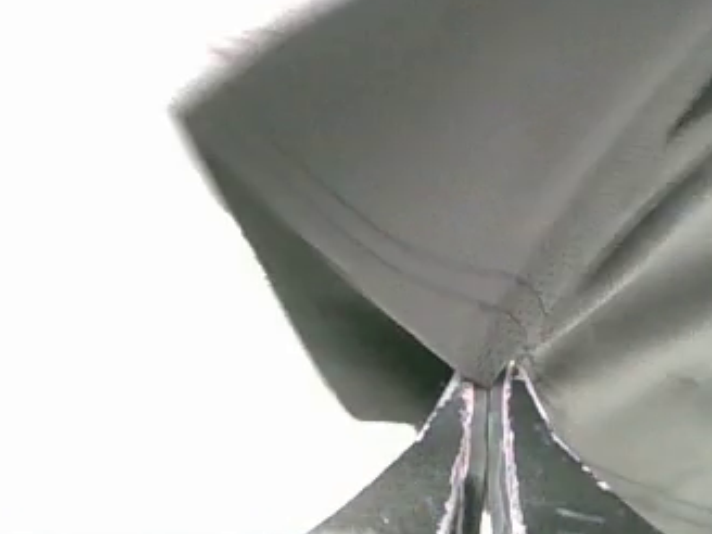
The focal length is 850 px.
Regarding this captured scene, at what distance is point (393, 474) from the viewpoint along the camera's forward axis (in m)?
0.096

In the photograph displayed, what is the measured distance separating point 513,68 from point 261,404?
0.474ft

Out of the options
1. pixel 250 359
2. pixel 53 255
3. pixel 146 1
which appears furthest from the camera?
pixel 250 359

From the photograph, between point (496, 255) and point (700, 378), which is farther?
point (700, 378)

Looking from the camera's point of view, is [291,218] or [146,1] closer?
[146,1]

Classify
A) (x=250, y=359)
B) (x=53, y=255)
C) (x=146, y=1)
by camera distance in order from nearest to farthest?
(x=146, y=1), (x=53, y=255), (x=250, y=359)

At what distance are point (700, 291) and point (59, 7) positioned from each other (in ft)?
0.733

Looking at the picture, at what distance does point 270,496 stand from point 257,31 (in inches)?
6.51

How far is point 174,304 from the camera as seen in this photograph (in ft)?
0.951

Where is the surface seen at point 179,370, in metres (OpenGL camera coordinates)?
(-0.058, -0.035, -0.298)

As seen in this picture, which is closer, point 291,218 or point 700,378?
point 291,218

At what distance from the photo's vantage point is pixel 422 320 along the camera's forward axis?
0.930 feet

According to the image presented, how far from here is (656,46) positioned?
256 millimetres

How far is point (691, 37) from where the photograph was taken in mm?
255

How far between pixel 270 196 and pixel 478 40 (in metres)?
0.083

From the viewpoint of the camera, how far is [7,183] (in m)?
0.269

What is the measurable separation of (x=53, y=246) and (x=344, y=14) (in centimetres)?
11.4

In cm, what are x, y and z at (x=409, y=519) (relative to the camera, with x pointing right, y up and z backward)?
(0.5, -2.4, -8.2)

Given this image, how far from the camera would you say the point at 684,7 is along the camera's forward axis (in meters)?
0.254

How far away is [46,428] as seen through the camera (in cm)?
29.7

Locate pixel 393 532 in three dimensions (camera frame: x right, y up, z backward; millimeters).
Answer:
(4, -24, -78)

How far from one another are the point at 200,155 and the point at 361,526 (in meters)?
0.208

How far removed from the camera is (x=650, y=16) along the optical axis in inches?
10.05
